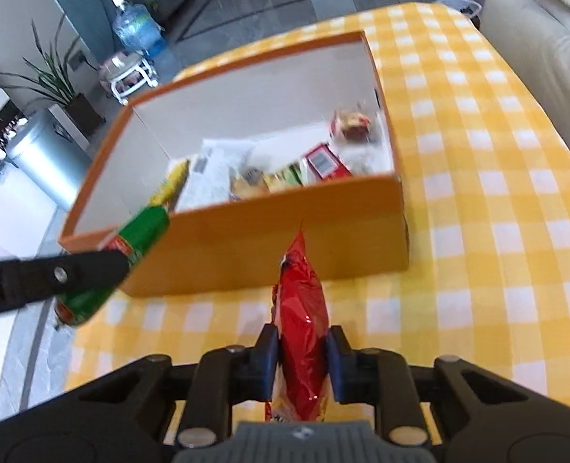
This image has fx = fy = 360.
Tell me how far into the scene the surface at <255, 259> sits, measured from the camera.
0.3 metres.
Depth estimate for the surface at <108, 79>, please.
1.7 metres.
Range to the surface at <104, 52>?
2.0 metres.
